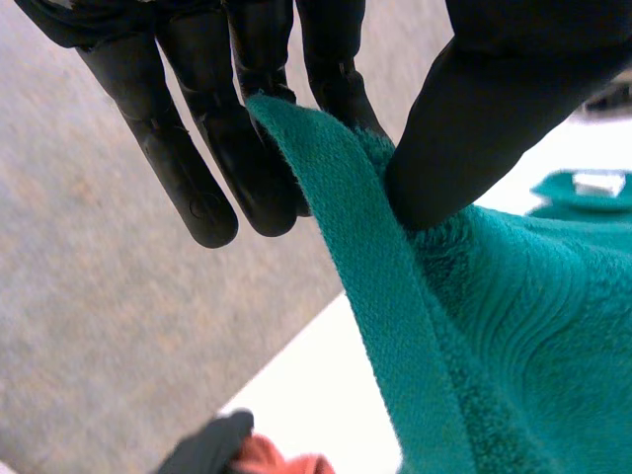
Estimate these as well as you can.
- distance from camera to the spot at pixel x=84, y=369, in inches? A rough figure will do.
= 23
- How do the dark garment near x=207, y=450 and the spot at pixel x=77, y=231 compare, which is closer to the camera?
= dark garment near x=207, y=450
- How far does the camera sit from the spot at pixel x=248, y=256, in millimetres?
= 664
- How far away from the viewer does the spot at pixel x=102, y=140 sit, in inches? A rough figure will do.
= 23
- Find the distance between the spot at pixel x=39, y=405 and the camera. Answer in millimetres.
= 556
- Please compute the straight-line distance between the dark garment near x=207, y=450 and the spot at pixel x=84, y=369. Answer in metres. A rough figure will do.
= 0.34
